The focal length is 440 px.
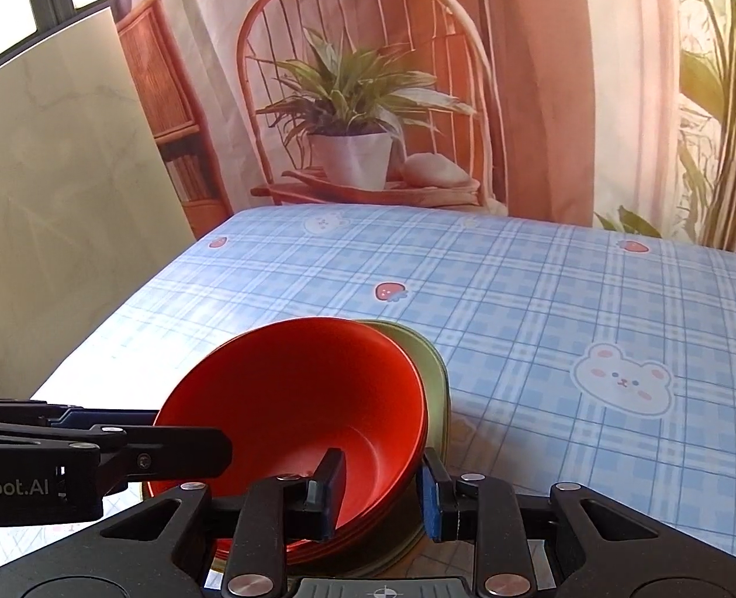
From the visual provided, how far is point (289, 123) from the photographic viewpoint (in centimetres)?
63.2

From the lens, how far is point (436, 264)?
1.225ft

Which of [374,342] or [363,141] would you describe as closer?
[374,342]

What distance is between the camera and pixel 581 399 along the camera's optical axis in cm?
22.8

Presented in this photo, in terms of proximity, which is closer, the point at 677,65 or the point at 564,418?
the point at 564,418

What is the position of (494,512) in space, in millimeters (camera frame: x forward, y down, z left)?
(73, 40, -24)

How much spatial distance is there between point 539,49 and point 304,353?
404 mm

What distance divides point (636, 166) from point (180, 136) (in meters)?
0.790

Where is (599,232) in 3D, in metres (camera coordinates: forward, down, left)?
(0.373, -0.069, -0.218)

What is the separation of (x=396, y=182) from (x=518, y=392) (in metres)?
0.412

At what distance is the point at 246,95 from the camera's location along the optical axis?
64.0cm

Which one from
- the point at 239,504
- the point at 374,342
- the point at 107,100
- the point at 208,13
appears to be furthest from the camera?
the point at 107,100

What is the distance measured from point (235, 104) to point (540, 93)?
0.484m

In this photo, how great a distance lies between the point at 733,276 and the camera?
0.282 meters

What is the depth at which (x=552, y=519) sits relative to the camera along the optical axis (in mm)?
76

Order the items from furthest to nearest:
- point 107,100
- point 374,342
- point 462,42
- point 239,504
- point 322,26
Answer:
point 107,100 > point 322,26 > point 462,42 > point 374,342 > point 239,504

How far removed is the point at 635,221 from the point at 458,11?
311mm

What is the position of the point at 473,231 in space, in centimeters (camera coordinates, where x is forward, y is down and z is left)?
(40.8, -6.6, -10.0)

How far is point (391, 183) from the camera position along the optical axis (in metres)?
0.594

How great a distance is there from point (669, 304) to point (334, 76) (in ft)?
1.583

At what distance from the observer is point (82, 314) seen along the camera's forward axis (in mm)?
960

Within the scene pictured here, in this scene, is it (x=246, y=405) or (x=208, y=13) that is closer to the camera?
(x=246, y=405)

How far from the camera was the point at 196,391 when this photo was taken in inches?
7.61
